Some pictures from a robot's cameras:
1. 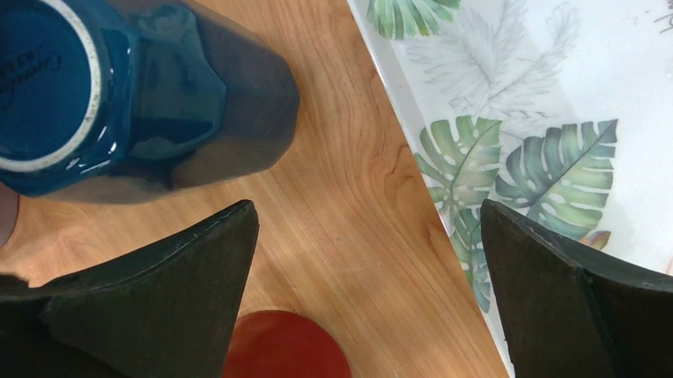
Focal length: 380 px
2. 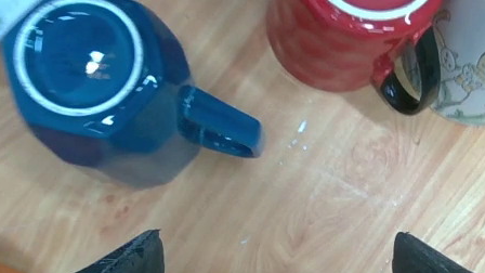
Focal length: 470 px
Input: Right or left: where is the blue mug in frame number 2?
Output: left
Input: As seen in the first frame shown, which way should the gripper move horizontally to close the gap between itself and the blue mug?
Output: left
